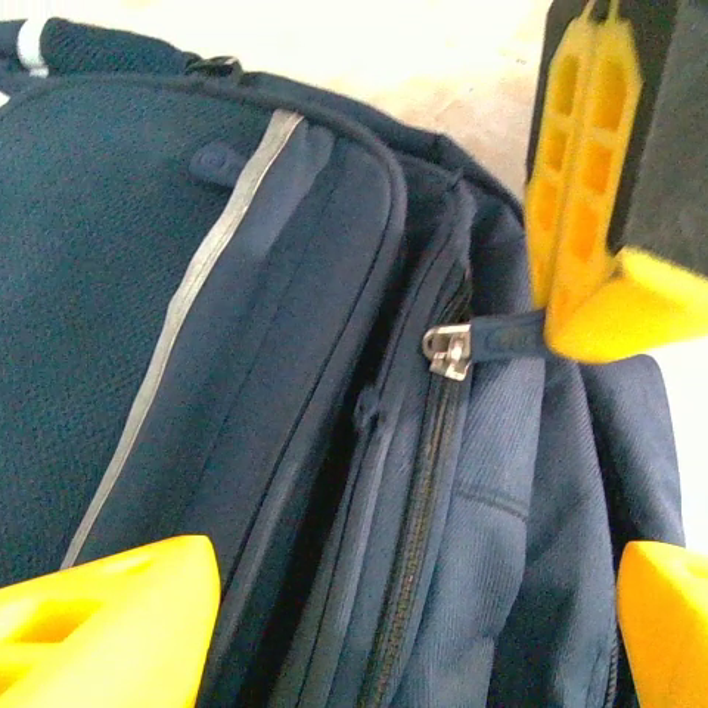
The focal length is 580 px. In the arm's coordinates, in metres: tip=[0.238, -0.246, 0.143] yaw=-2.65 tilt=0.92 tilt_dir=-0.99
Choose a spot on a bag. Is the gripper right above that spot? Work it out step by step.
Bag: pixel (456, 575)
Going straight down, the gripper lands at: (428, 583)
Gap right in the picture: about 0.005 m
Gap up in the picture: about 0.002 m
Picture right, in the arm's axes = (cos(yaw), sin(yaw)) = (cos(-2.65), sin(-2.65)) = (-0.882, -0.472)
Picture up, in the arm's axes = (-sin(yaw), cos(yaw)) = (0.472, -0.882)
Move = gap right * picture right + gap up * picture up = 0.005 * (-0.882, -0.472) + 0.002 * (0.472, -0.882) = (-0.003, -0.004) m
New position = tip + move = (0.238, -0.246) + (-0.003, -0.004) = (0.235, -0.250) m
Distance to move = sqrt((-0.003)^2 + (-0.004)^2) = 0.005 m
Lined up (within 0.02 m)? 0.005 < 0.02, so yes
